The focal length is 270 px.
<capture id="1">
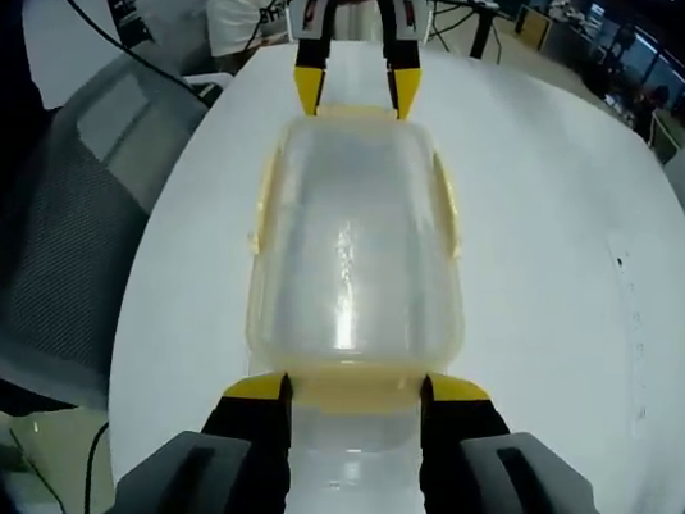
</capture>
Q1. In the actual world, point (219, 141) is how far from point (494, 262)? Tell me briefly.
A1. The Euclidean distance from point (219, 141) to point (494, 262) measures 34.4 cm.

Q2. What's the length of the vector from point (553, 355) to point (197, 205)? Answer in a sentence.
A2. Measured point to point, point (553, 355) and point (197, 205) are 38.3 cm apart.

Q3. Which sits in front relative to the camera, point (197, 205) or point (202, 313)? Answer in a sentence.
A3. From the camera's viewpoint, the closer of point (197, 205) and point (202, 313) is point (202, 313).

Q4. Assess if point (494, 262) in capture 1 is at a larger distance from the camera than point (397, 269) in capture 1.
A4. yes

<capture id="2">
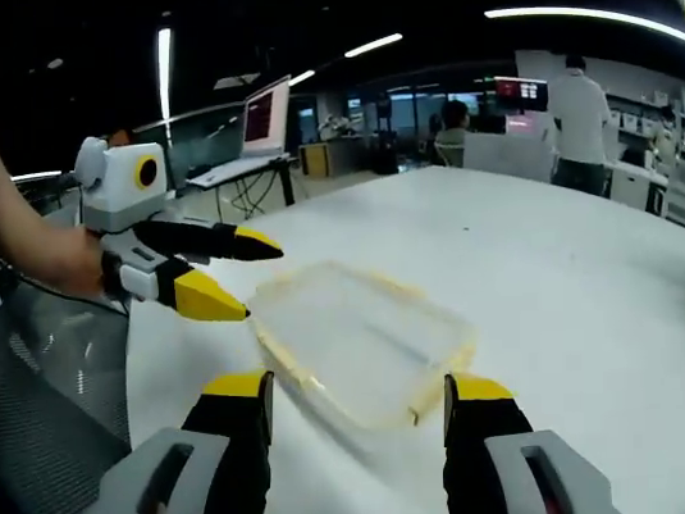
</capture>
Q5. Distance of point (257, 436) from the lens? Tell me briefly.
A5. Measured from the camera, point (257, 436) is 6.4 cm away.

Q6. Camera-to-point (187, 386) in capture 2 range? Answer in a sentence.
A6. Measured from the camera, point (187, 386) in capture 2 is 22.5 cm away.

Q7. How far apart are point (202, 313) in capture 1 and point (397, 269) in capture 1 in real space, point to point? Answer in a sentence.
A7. The distance of point (202, 313) in capture 1 from point (397, 269) in capture 1 is about 16.4 cm.

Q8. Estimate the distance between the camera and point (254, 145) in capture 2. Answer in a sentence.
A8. By my estimate, point (254, 145) in capture 2 is 86.0 cm from the camera.

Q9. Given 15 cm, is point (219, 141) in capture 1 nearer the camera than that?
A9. no

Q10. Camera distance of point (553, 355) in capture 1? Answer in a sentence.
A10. The camera is separated from point (553, 355) in capture 1 by 17.9 cm.

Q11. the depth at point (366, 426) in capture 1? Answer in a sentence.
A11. Measured from the camera, point (366, 426) in capture 1 is 16.8 cm away.

